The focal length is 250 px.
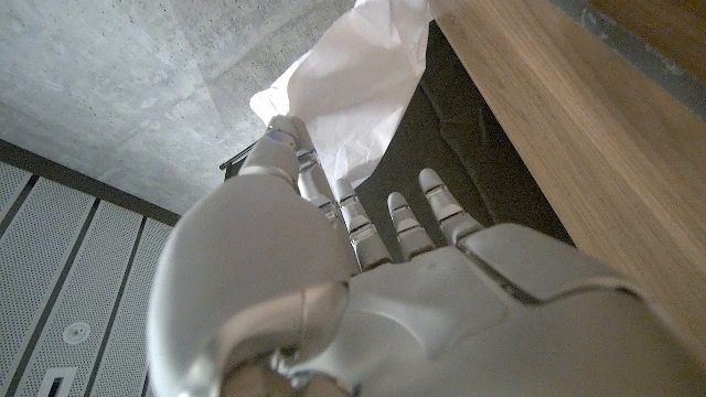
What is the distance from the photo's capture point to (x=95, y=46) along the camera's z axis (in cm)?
71.7

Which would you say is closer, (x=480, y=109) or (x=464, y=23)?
(x=464, y=23)

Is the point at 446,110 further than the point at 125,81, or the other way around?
the point at 125,81

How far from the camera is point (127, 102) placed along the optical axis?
848 mm

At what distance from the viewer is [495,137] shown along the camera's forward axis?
0.496 meters

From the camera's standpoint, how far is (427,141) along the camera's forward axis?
56.6cm

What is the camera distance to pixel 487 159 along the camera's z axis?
19.07 inches

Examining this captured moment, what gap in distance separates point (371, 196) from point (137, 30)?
801mm

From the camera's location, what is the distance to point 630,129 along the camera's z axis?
206mm

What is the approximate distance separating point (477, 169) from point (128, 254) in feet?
4.595

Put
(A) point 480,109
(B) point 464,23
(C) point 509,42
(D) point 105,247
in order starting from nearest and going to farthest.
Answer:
1. (C) point 509,42
2. (B) point 464,23
3. (A) point 480,109
4. (D) point 105,247

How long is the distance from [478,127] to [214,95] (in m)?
0.859

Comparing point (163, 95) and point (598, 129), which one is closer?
point (598, 129)

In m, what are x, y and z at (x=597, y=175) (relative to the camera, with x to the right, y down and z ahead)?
(0.268, -0.029, 0.264)

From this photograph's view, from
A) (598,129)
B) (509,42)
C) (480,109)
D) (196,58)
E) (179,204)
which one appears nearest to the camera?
(598,129)

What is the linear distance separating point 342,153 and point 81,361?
4.317ft

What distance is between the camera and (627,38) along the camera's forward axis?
0.183m

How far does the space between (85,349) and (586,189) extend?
147.1cm

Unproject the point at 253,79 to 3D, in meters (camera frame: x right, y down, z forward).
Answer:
(-0.331, -0.402, 0.859)

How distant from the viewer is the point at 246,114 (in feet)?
3.132

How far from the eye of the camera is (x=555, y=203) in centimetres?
37.2

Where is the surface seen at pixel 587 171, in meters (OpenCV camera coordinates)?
(0.269, -0.035, 0.276)

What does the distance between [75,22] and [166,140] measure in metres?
0.385
